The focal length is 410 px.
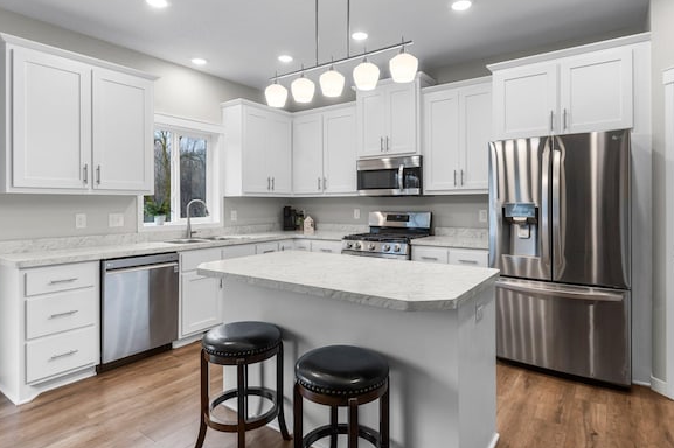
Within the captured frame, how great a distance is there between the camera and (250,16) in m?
3.24

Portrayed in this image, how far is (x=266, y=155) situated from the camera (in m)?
4.94

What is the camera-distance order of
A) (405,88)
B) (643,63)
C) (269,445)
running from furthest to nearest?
(405,88)
(643,63)
(269,445)

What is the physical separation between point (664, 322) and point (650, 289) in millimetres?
228

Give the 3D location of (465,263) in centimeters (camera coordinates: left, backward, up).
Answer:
(-115, -363, -35)

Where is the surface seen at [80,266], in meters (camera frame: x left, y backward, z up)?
(1.86, -2.97, -0.31)

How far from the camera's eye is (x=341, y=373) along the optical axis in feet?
5.18

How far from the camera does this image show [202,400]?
2.09 metres

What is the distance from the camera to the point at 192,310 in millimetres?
3752

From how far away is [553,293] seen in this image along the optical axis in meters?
2.97

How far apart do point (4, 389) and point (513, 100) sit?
435 centimetres

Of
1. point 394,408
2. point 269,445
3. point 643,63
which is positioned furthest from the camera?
point 643,63

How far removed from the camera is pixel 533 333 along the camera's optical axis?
121 inches

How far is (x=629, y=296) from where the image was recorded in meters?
2.75

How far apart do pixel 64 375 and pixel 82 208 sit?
138cm

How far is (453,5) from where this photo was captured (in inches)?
120

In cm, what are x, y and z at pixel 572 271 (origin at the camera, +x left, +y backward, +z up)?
(-170, -291, -34)

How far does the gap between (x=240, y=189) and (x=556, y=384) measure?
3.55 m

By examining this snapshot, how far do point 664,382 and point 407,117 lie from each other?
3042 mm

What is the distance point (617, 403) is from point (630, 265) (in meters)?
0.90

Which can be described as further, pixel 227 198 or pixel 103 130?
pixel 227 198

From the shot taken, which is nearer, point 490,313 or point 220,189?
point 490,313

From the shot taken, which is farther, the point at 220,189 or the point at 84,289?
the point at 220,189
